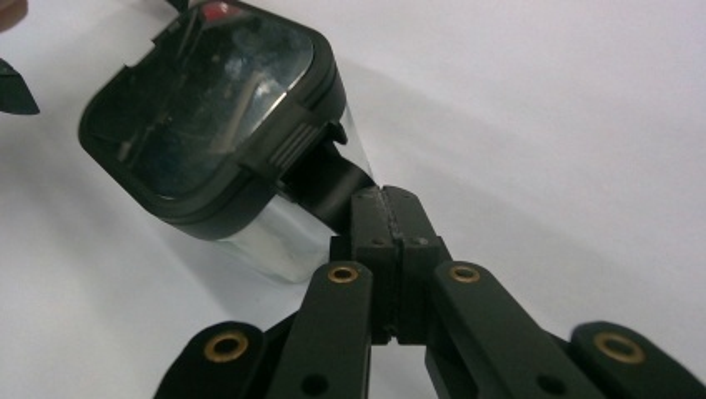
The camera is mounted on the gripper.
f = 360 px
If I'm looking through this camera, how far away is the container near (217, 125)? Give it in m.
approx. 0.110 m
How far from the point at (160, 193) is the container near (217, 125)? Give it in m.
approx. 0.026 m
Check: the point at (145, 188) nearer than 0.069 m to camera? Reply YES or NO.
NO
Which of the two, the point at (160, 193) or the point at (447, 188), is further from the camera?
the point at (447, 188)
Can you measure the point at (145, 188) to the point at (668, 278)? Give it in m.
approx. 0.187 m
the point at (668, 278) or the point at (248, 315) nearer to camera
the point at (668, 278)
Depth estimate for the point at (691, 235), please. Give it in m.
approx. 0.142 m
From this vantage point, how far off is the point at (302, 295)? Give it in m.
approx. 0.170 m
